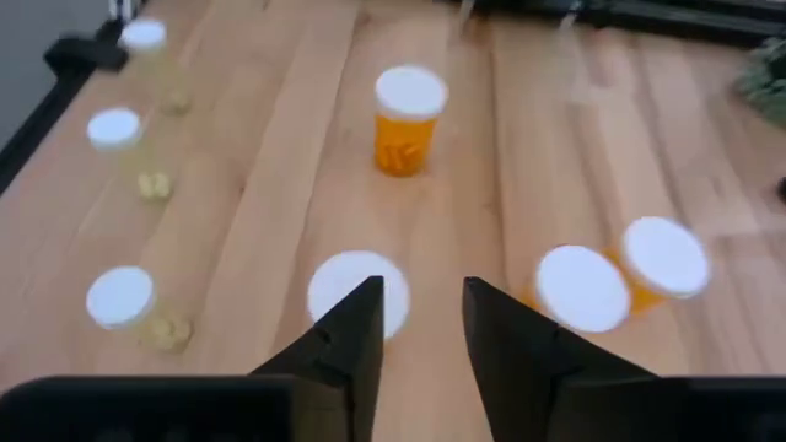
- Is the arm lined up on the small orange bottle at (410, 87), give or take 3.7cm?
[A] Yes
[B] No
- B
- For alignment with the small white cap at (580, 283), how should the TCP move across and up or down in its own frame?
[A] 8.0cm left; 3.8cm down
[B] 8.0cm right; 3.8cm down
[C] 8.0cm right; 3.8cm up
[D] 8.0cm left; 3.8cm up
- B
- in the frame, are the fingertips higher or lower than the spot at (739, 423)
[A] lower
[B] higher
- B
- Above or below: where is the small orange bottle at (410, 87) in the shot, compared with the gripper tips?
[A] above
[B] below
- A
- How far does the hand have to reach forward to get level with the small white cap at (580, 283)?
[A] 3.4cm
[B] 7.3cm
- B
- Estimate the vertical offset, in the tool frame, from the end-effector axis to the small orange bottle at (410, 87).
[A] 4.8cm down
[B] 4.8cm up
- B
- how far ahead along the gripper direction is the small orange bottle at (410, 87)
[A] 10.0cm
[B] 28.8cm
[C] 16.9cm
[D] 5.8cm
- C
